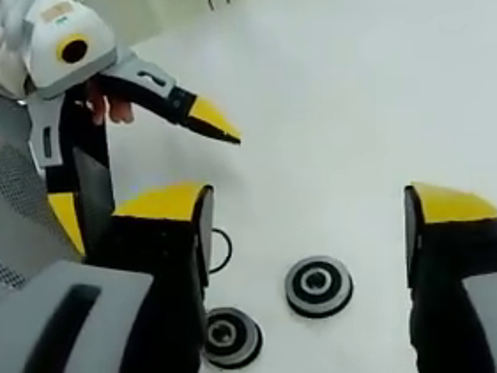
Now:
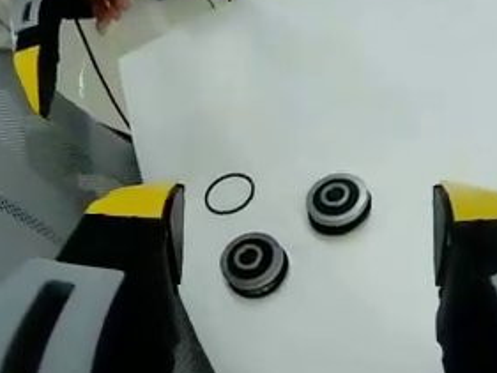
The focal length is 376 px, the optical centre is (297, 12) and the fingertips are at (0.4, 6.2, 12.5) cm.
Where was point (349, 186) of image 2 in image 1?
[331, 272]
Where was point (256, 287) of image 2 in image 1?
[229, 362]
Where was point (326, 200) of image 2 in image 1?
[306, 286]
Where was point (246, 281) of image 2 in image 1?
[219, 357]
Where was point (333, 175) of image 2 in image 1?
[314, 258]
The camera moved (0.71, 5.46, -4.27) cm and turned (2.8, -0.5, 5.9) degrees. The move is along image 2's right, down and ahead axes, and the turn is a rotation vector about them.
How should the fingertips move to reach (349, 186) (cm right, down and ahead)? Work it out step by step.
In image 1: (331, 272)
Lens distortion: too large to triangulate
Estimated depth ≈ 22.9 cm
Right of the camera ≈ 3.4 cm
Down from the camera ≈ 11.5 cm
From the fingertips = (right, down, depth) - fingertips = (3.4, 11.5, 22.9) - (0.4, 6.2, 12.5) = (3.0, 5.3, 10.4) cm
Between the fingers? no
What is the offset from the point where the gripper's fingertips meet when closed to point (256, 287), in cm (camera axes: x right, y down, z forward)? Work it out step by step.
In image 1: (229, 362)
Lens distortion: too large to triangulate
Estimated depth ≈ 17.9 cm
Right of the camera ≈ -2.4 cm
Down from the camera ≈ 16.3 cm
From the fingertips = (right, down, depth) - fingertips = (-2.4, 16.3, 17.9) - (0.4, 6.2, 12.5) = (-2.8, 10.1, 5.4) cm
Between the fingers? no
